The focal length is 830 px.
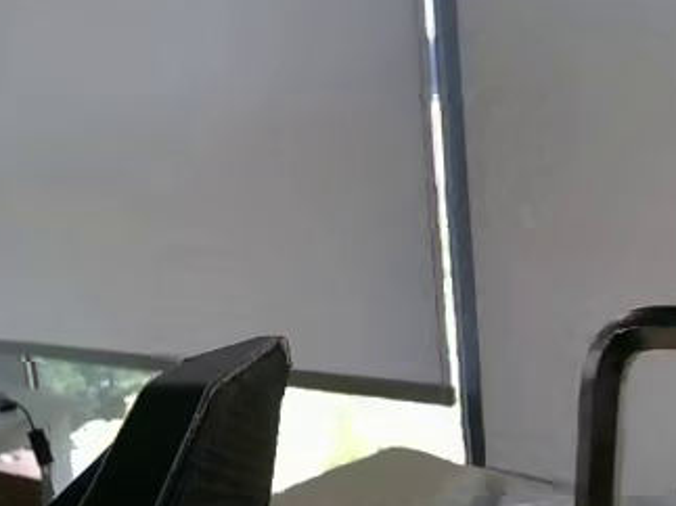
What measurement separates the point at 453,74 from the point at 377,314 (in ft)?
0.924

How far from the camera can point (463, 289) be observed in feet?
2.831

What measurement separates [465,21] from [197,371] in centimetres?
77.2

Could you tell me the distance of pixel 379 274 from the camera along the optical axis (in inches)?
36.61

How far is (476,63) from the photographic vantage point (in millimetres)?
809

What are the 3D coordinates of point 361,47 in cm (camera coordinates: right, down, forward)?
(2.6, -21.5, 89.0)

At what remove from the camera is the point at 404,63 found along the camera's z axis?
86.3cm

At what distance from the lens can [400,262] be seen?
91.0cm

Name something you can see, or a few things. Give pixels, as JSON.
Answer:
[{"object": "loose hex key", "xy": [597, 429]}]

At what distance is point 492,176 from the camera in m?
0.819

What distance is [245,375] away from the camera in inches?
3.46

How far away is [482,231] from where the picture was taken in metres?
0.839

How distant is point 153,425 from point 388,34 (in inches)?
32.80

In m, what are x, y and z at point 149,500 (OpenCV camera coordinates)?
(-0.015, 0.020, 0.065)

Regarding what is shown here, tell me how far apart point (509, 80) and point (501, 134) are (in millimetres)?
51
